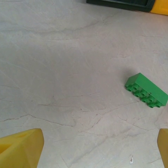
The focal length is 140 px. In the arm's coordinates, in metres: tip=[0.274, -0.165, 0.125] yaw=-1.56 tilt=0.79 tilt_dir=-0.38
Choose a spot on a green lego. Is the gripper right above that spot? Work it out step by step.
Green lego: pixel (146, 90)
Where the gripper would land: (72, 128)
Error right in the picture ≈ 0.102 m
Error up in the picture ≈ 0.054 m
Picture right, in the arm's axes = (cos(yaw), sin(yaw)) = (cos(-1.56), sin(-1.56)) = (0.011, -1.000)
Picture up, in the arm's axes = (-sin(yaw), cos(yaw)) = (1.000, 0.011)
Move = error right × picture right + error up × picture up = 0.102 × (0.011, -1.000) + 0.054 × (1.000, 0.011) = (0.055, -0.101) m
Goal = tip + move = (0.274, -0.165) + (0.055, -0.101) = (0.329, -0.266) m
Length of the move = √(0.055² + (-0.101)²) = 0.115 m
Lined up (within 0.02 m)? 0.115 ≥ 0.02, so no
